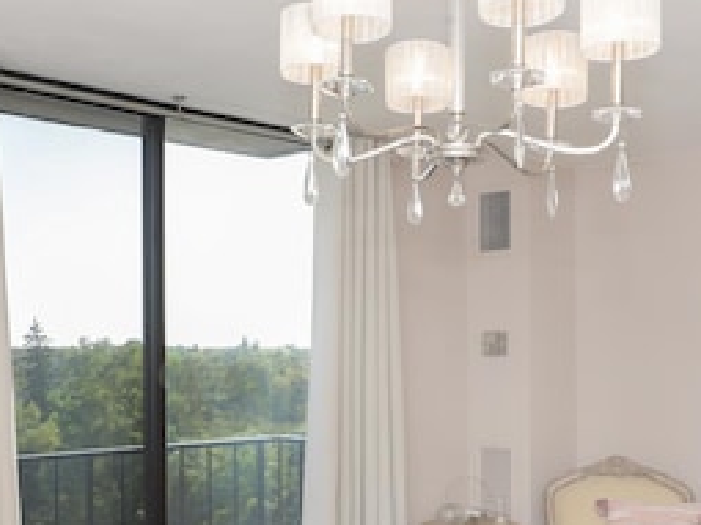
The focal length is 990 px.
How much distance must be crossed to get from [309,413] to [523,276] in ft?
4.32

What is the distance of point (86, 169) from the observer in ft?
12.5

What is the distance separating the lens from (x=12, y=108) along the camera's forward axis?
360 centimetres

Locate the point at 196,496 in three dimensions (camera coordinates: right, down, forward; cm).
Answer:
(-66, 100, 409)

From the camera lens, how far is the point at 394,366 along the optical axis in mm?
4647

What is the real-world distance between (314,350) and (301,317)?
0.18 meters

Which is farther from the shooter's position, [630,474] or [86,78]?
[630,474]

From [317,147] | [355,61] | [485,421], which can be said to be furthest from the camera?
[485,421]

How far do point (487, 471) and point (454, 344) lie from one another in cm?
67

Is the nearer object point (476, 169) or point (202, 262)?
point (202, 262)

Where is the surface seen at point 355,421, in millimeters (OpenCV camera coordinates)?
(23, 742, 4508)

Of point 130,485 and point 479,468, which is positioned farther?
point 479,468

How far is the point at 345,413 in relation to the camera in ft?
14.7

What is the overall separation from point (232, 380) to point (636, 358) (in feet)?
6.91

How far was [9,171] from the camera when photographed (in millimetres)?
3600

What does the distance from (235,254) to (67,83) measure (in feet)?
3.46

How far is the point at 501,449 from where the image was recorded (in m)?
4.93

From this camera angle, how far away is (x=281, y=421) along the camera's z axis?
4.47 m

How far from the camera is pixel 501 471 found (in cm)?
493

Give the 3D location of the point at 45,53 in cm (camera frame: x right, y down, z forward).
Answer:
(-101, -68, 330)

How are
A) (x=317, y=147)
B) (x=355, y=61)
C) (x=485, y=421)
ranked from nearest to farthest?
(x=317, y=147), (x=355, y=61), (x=485, y=421)

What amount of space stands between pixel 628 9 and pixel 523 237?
10.3 feet

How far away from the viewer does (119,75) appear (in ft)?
11.7
